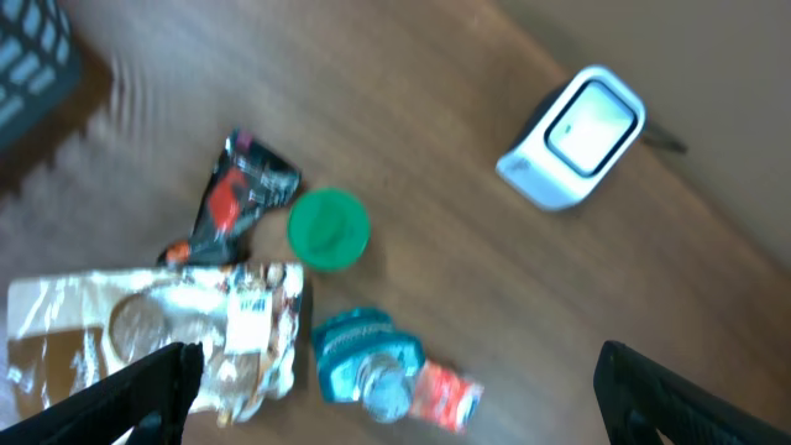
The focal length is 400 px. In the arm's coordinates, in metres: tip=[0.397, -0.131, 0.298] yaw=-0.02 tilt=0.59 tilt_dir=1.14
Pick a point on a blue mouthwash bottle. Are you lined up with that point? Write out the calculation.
Blue mouthwash bottle: pixel (368, 354)
Going straight down, the gripper lands at: (313, 280)
Offset right in the picture ≈ 0.030 m
Offset up in the picture ≈ -0.040 m
Picture right, in the arm's axes = (cos(yaw), sin(yaw)) = (cos(-0.02), sin(-0.02)) = (1.000, -0.020)
Picture up, in the arm's axes = (-sin(yaw), cos(yaw)) = (0.020, 1.000)
Move = offset right × picture right + offset up × picture up = 0.030 × (1.000, -0.020) + (-0.040) × (0.020, 1.000) = (0.029, -0.041) m
Goal = tip + move = (0.397, -0.131) + (0.029, -0.041) = (0.426, -0.172) m
Length of the move = √(0.029² + (-0.041)²) = 0.050 m
Lined up (within 0.02 m)? 0.050 ≥ 0.02, so no
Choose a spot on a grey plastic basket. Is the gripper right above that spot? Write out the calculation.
Grey plastic basket: pixel (40, 59)
Going straight down, the gripper lands at: (313, 280)
Offset right in the picture ≈ -0.204 m
Offset up in the picture ≈ 0.165 m
Picture right, in the arm's axes = (cos(yaw), sin(yaw)) = (cos(-0.02), sin(-0.02)) = (1.000, -0.020)
Picture up, in the arm's axes = (-sin(yaw), cos(yaw)) = (0.020, 1.000)
Move = offset right × picture right + offset up × picture up = -0.204 × (1.000, -0.020) + 0.165 × (0.020, 1.000) = (-0.201, 0.169) m
Goal = tip + move = (0.397, -0.131) + (-0.201, 0.169) = (0.196, 0.038) m
Length of the move = √((-0.201)² + 0.169²) = 0.263 m
Lined up (within 0.02 m)? 0.263 ≥ 0.02, so no
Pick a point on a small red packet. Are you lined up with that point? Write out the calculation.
Small red packet: pixel (449, 394)
Going straight down, the gripper lands at: (313, 280)
Offset right in the picture ≈ 0.130 m
Offset up in the picture ≈ -0.109 m
Picture right, in the arm's axes = (cos(yaw), sin(yaw)) = (cos(-0.02), sin(-0.02)) = (1.000, -0.020)
Picture up, in the arm's axes = (-sin(yaw), cos(yaw)) = (0.020, 1.000)
Move = offset right × picture right + offset up × picture up = 0.130 × (1.000, -0.020) + (-0.109) × (0.020, 1.000) = (0.128, -0.112) m
Goal = tip + move = (0.397, -0.131) + (0.128, -0.112) = (0.525, -0.243) m
Length of the move = √(0.128² + (-0.112)²) = 0.170 m
Lined up (within 0.02 m)? 0.170 ≥ 0.02, so no
